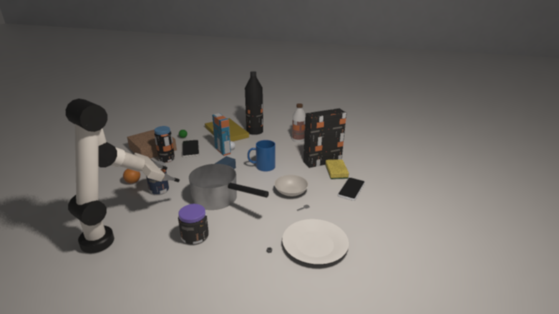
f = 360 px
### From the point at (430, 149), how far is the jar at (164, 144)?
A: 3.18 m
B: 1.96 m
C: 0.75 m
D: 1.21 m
D

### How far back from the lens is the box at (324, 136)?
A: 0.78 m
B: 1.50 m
B

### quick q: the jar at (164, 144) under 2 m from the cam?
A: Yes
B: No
A

